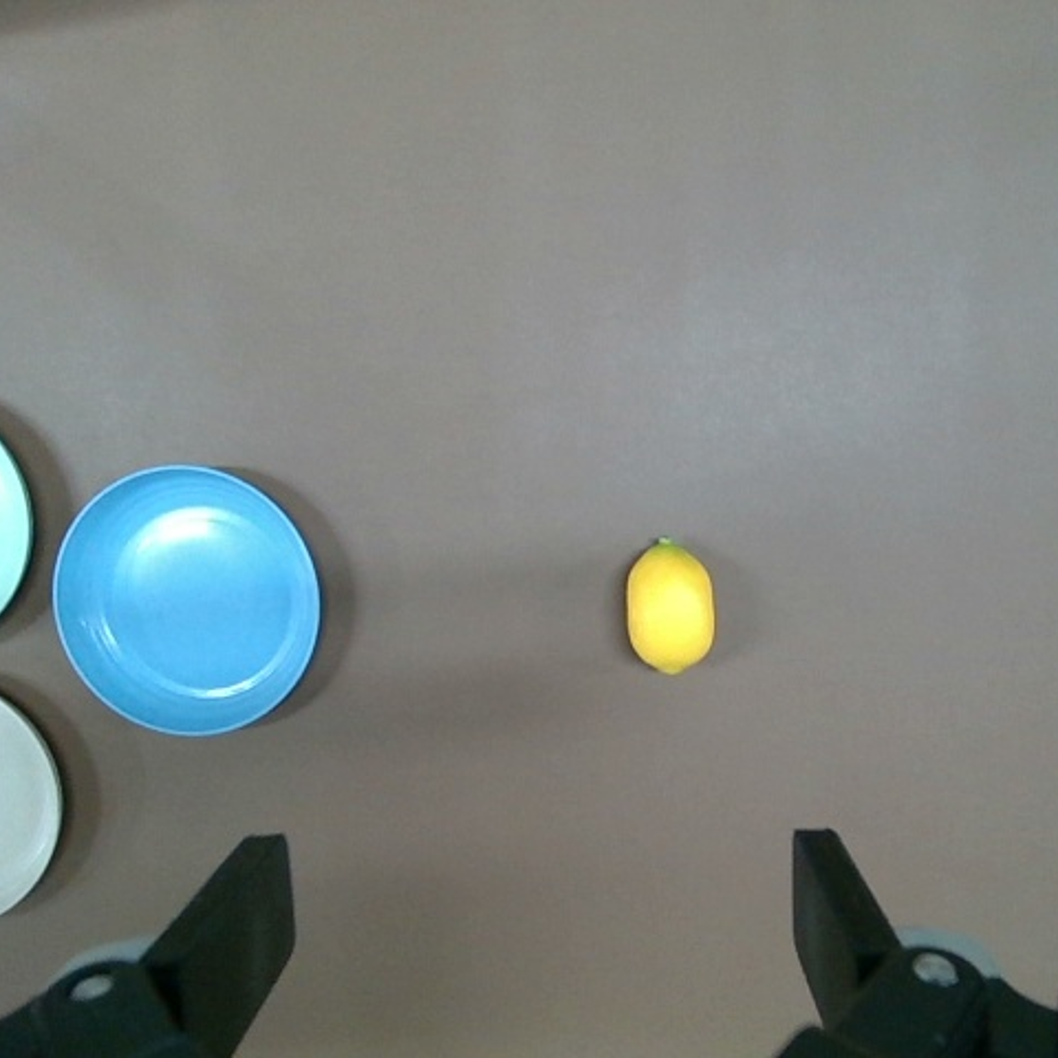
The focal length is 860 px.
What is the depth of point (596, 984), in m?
0.645
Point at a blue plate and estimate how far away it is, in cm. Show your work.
Pixel: (186, 594)
Edge pixels: (186, 466), (186, 732)
Size in pixels = 732 - 466 = 266 px
Actual size: about 19.5 cm
Distance from the camera = focal length * actual size / size in pixels = 860 * 19.5 / 266 = 63.0 cm
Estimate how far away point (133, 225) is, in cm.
61.5
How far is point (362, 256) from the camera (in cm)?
60.9
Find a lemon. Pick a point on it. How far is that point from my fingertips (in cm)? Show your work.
Where the fingertips would meet: at (544, 843), depth: about 16.4 cm
Lemon: at (671, 585), depth: about 55.5 cm
Forward = object depth - fingertip depth = 55.5 - 16.4 = 39.1 cm
Right of the fingertips: about 5.7 cm
Down from the fingertips: about -2.6 cm
Distance = sqrt(forward^2 + right^2 + down^2) = sqrt(39.1^2 + 5.7^2 + (-2.6)^2) = 39.6 cm
